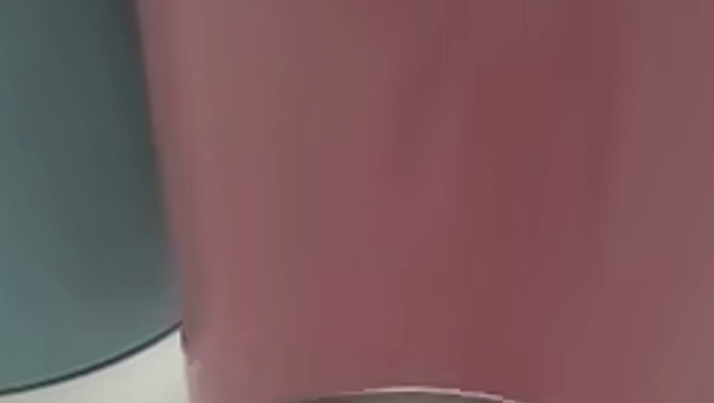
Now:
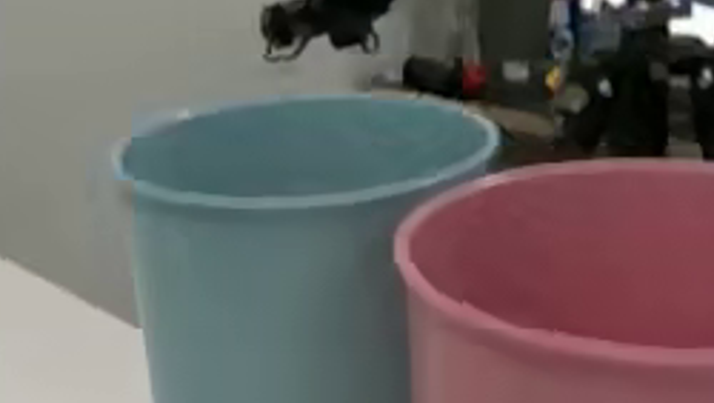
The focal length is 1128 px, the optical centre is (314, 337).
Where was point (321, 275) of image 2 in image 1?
out of view
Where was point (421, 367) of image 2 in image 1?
out of view
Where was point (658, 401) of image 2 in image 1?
out of view
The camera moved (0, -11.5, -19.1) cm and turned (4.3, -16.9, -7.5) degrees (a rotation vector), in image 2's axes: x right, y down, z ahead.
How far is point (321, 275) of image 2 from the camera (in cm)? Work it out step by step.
Match in image 1: out of view, so can't triangulate
Estimated depth ≈ 41.8 cm
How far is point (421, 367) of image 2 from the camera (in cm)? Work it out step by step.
Match in image 1: out of view, so can't triangulate
Estimated depth ≈ 34.5 cm
